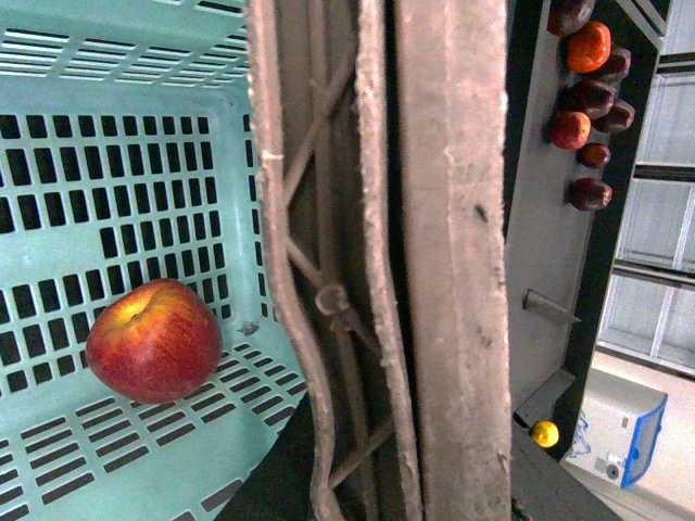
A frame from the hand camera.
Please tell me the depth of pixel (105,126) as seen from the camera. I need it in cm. 27 cm
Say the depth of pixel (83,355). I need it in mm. 296 mm
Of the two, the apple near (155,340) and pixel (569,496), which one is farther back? the apple near (155,340)
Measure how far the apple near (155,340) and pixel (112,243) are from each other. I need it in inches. 3 in
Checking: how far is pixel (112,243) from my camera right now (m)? 0.29 m
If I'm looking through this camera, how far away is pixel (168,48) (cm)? 22 cm
